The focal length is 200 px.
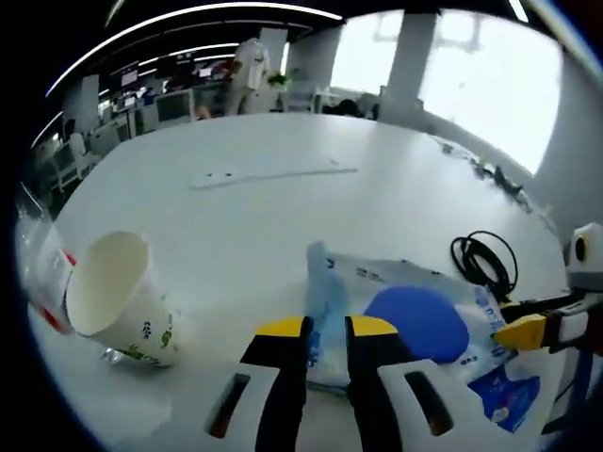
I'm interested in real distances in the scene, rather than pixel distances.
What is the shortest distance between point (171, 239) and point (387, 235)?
255mm

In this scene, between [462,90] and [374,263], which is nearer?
[374,263]

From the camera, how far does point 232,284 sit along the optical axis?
0.155 m

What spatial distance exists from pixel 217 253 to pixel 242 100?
9.677 feet

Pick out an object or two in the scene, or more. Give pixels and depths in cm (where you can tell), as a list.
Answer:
- tabletop (254, 217): 22.4 cm
- clear pouch (405, 311)

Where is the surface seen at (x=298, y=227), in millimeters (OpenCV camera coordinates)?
(-25, -5, 222)

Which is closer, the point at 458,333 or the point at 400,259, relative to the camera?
the point at 458,333

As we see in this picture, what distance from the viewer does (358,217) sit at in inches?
9.99

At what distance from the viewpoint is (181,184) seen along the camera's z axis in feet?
0.843

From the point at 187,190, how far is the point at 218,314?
0.206 m

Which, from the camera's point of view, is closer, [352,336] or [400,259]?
[352,336]

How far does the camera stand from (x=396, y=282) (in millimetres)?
168

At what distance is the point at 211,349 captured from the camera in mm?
111

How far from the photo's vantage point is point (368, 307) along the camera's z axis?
0.477 ft

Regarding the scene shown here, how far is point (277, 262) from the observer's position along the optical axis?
182 mm

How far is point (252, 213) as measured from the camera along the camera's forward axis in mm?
229

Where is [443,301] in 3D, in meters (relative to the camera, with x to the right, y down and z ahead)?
(0.116, 0.067, 0.156)

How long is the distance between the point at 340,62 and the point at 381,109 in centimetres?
332.1
